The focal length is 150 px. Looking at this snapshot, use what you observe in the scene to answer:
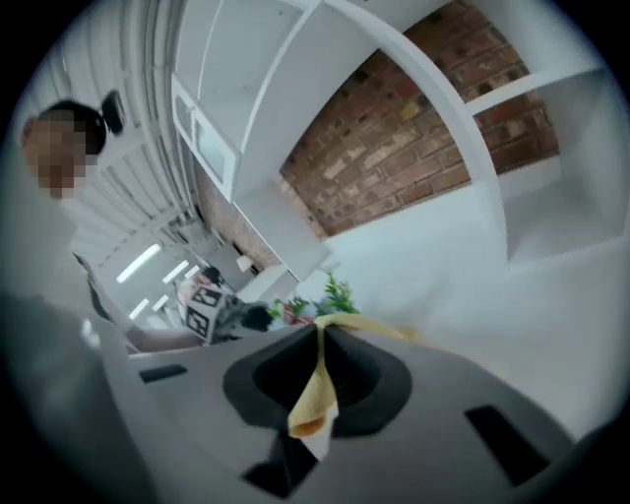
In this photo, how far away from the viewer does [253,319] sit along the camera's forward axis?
0.936 feet

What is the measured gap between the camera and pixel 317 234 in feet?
3.049

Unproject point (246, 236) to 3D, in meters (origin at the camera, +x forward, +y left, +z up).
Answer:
(1.817, 0.933, 0.184)

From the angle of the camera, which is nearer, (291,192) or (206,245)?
(291,192)

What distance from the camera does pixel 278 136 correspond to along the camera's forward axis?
391 mm

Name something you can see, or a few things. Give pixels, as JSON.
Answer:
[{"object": "yellow cloth", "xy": [313, 391]}]

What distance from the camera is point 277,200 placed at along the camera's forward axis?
722 millimetres

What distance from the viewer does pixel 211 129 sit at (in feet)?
1.076

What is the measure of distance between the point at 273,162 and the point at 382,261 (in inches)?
21.94

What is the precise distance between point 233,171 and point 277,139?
0.174 meters

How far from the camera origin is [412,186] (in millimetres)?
436

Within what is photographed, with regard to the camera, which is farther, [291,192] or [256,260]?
[256,260]

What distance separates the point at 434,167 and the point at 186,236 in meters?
4.875

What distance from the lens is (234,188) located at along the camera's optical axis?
51.6cm

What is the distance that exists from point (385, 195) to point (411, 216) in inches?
6.02

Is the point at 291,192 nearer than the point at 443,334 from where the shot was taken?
No

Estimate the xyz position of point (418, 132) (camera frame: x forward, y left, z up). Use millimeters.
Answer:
(318, -294, 348)

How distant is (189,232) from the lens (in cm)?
320.1
